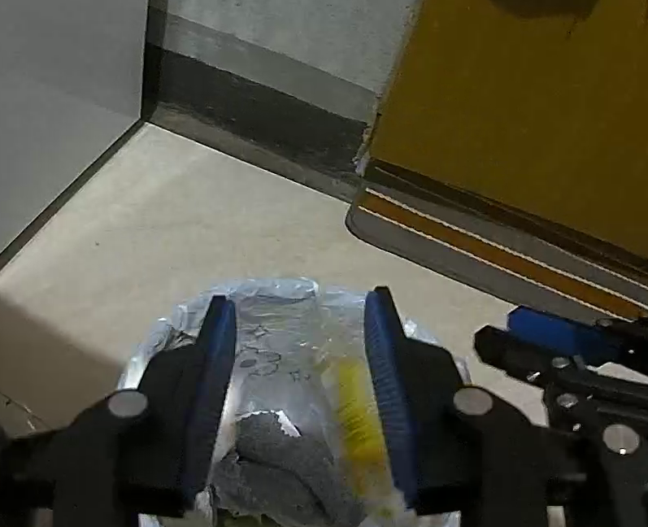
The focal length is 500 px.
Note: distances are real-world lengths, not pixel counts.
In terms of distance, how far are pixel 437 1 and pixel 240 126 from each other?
18.44 inches

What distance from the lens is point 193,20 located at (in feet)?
2.674

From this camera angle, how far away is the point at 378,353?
0.108 m

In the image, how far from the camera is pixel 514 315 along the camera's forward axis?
232mm

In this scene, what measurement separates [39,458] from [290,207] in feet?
2.679

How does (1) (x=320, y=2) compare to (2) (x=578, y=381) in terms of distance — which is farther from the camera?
(1) (x=320, y=2)

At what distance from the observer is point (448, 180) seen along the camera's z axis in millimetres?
857

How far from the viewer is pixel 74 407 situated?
54.9 cm

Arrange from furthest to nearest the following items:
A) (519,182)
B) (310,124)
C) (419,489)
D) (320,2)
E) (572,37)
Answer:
(310,124)
(519,182)
(320,2)
(572,37)
(419,489)

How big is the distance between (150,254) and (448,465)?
2.344 ft

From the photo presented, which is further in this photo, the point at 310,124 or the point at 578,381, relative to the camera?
the point at 310,124

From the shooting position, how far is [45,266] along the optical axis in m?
0.654

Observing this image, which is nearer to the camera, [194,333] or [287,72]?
[194,333]

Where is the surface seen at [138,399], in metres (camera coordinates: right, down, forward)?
(-0.031, 0.024, 0.080)

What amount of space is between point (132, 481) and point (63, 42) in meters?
0.660

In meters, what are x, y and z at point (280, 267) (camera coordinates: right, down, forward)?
(-0.068, 0.007, 0.779)

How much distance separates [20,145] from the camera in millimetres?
566

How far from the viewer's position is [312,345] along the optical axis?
1.474 ft

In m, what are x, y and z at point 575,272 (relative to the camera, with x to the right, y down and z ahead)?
(0.504, 0.033, 0.919)

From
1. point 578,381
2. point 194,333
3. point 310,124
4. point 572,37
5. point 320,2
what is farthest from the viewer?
point 310,124

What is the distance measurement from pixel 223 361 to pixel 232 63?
0.864 meters

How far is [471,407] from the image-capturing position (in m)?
0.081

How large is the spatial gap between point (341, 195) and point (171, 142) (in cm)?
33.8
